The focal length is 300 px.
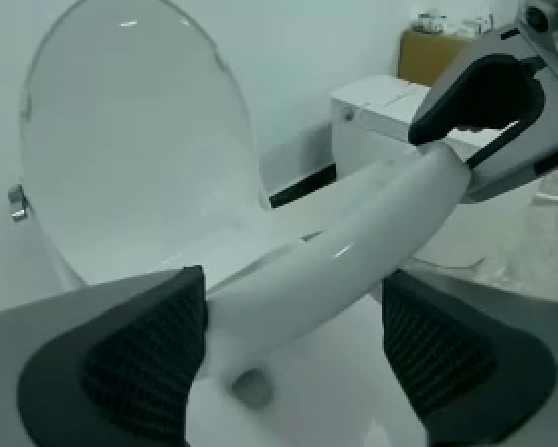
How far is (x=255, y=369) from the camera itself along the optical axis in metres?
0.635

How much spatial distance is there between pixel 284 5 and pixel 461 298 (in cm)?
94.9

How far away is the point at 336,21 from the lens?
917 millimetres

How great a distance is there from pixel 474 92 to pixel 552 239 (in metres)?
1.256

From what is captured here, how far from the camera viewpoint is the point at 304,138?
113.4cm

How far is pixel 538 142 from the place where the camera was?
13.2 centimetres

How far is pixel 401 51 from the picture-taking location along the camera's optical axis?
4.167 feet

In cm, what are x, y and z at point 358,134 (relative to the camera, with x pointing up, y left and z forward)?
(26.3, -24.5, 88.6)

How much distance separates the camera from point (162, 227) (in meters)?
0.487

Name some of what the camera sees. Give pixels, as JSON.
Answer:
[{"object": "seat", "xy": [332, 237]}]

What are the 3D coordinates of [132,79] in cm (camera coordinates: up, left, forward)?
(18.9, 21.2, 37.5)

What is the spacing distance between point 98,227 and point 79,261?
55 mm

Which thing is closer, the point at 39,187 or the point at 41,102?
the point at 41,102

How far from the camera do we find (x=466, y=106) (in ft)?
0.647

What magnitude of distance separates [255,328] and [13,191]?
473 millimetres

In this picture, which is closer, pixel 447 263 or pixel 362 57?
pixel 447 263

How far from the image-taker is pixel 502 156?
149 millimetres

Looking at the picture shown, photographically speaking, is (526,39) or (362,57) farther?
(362,57)
